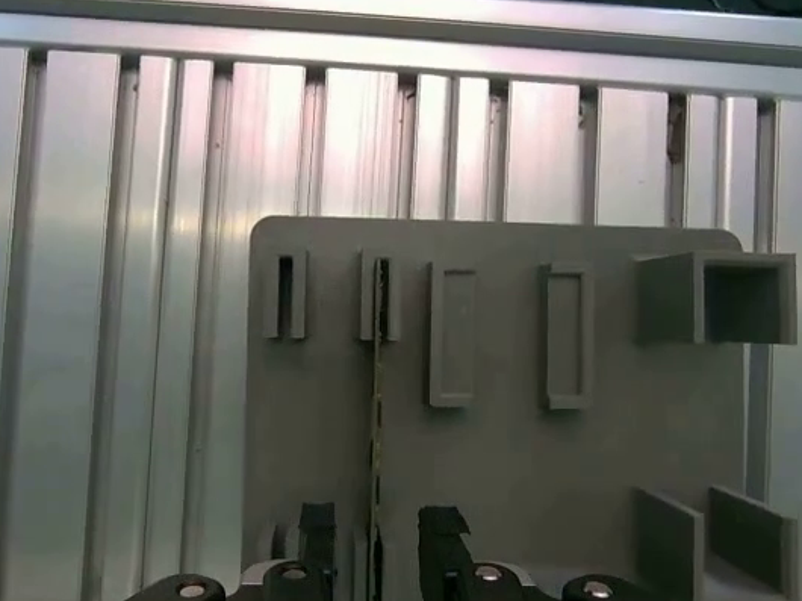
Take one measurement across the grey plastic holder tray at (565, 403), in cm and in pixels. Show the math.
Physical size ~ 20.4 cm
Edge pixels: (248, 428), (742, 438)
Size in pixels = sqrt((742 - 248)**2 + (438 - 428)**2) = 494 px
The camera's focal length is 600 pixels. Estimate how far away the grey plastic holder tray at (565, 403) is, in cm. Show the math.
Distance from the camera = focal length * physical size / size in pixels = 600 * 20.4 / 494 = 24.8 cm
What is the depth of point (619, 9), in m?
0.26
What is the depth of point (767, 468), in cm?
25.3
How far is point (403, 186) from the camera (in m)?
0.26
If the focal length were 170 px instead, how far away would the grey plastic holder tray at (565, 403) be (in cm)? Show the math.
Distance from the camera = focal length * physical size / size in pixels = 170 * 20.4 / 494 = 7.0 cm
